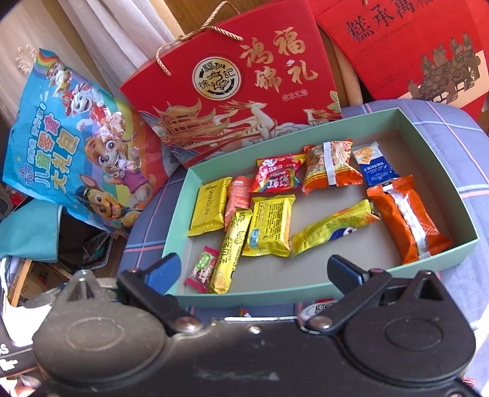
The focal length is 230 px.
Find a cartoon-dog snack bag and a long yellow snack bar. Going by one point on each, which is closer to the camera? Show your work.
Cartoon-dog snack bag: pixel (80, 151), depth ≈ 39.9 cm
Long yellow snack bar: pixel (233, 243), depth ≈ 29.2 cm
Compare the depths: 29.2 < 39.9
Closer to the camera: long yellow snack bar
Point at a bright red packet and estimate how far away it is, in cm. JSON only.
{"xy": [275, 175], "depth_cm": 34.1}
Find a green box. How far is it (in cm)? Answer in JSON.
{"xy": [263, 280], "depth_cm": 27.0}
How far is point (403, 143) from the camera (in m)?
0.296
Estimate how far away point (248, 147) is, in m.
0.363
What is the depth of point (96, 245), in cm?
86.7
